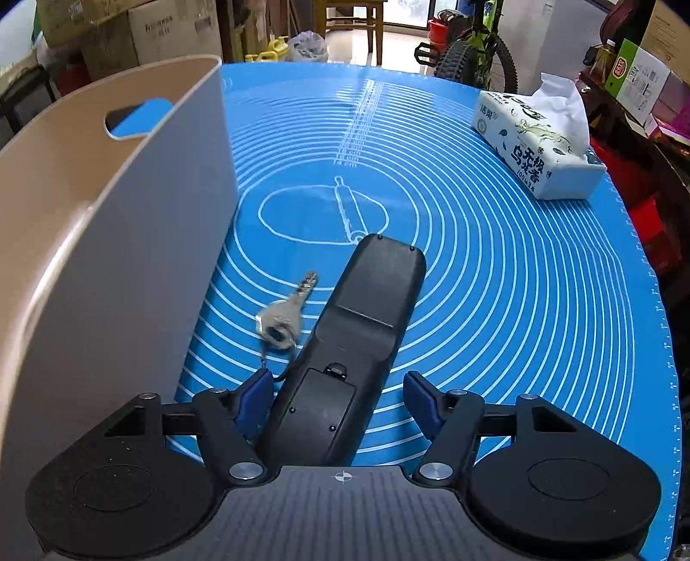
Depth-wise, the spot at pixel (374, 106) or the spot at pixel (592, 269): which comes first?
A: the spot at pixel (374, 106)
B: the spot at pixel (592, 269)
Answer:
B
how far between the spot at pixel (277, 451) and the spot at pixel (114, 316)
A: 35.5 cm
B: 17.9 cm
C: 70.3 cm
D: 9.0 cm
Answer:
D
nearer the camera? the spot at pixel (277, 451) or the spot at pixel (327, 543)
A: the spot at pixel (327, 543)
B: the spot at pixel (277, 451)
Answer:
A
Which object, the spot at pixel (114, 316) or the spot at pixel (603, 422), has more distance to the camera?
A: the spot at pixel (114, 316)
B: the spot at pixel (603, 422)
Answer:
B
the depth at the spot at pixel (194, 206)?
A: 23.9 cm
B: 15.1 cm
C: 38.0 cm
Answer:
B
